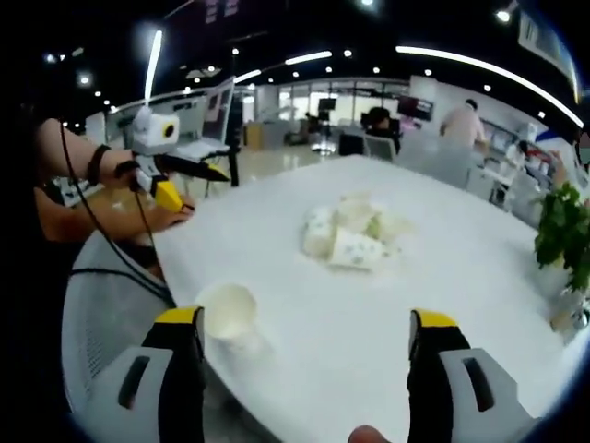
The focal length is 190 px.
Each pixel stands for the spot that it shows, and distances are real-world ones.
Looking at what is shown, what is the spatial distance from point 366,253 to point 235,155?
674mm

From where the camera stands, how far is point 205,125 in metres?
0.699

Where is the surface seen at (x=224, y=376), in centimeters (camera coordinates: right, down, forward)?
(-9.7, 18.5, 17.1)

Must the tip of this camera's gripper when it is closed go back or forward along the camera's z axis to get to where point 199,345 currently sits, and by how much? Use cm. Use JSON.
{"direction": "back", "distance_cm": 5.3}

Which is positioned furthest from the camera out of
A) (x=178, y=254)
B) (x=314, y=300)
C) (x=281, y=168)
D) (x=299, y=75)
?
(x=299, y=75)

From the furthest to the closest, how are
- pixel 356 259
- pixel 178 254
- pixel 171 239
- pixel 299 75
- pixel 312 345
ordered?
pixel 299 75
pixel 171 239
pixel 178 254
pixel 356 259
pixel 312 345

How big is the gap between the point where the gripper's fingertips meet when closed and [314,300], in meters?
0.168

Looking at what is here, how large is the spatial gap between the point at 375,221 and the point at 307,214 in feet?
0.457

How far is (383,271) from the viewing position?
337mm

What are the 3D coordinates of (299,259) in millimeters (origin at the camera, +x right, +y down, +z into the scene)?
(-9, 67, 365)

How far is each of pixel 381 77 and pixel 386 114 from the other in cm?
372.5

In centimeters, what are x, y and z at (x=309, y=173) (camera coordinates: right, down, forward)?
(2.4, -22.2, 82.7)

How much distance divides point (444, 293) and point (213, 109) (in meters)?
0.903

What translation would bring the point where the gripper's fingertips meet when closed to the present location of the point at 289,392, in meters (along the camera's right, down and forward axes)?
(-0.028, 0.137, 0.034)

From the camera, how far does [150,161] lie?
213 millimetres

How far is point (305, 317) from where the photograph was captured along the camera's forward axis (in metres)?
0.258

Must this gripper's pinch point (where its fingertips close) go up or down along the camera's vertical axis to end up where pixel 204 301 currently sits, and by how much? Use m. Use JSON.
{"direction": "down", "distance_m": 0.028}

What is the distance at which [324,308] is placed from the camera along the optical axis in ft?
0.891

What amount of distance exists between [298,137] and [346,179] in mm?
4818

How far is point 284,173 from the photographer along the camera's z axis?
81.1cm

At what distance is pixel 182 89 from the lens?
403.6 cm

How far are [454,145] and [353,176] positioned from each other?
685 millimetres

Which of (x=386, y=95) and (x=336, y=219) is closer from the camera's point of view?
(x=336, y=219)

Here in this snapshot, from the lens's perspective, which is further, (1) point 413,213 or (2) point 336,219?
(1) point 413,213

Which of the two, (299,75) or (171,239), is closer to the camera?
(171,239)

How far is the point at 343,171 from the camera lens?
2.861 feet

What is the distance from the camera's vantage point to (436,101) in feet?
10.221
